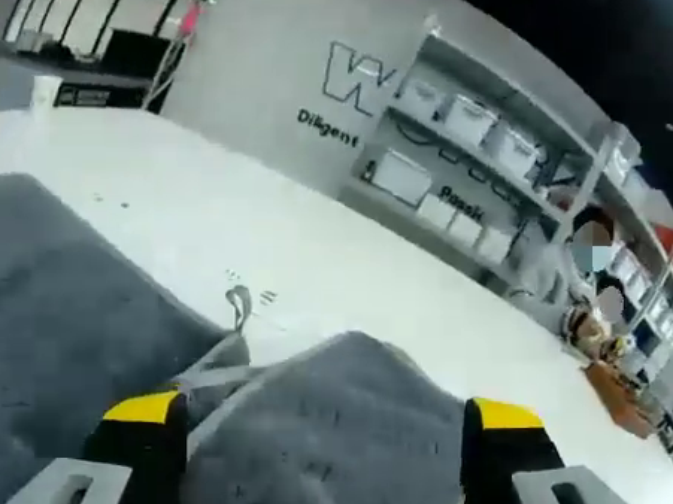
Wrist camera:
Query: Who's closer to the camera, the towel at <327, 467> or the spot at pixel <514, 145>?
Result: towel at <327, 467>
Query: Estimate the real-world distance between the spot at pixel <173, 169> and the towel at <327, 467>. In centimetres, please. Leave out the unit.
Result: 51.5
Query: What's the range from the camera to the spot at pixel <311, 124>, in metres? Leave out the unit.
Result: 2.396
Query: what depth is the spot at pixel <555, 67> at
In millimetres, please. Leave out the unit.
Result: 1967
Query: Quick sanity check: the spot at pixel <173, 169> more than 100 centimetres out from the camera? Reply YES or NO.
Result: NO
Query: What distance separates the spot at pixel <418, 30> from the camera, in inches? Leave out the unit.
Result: 81.1
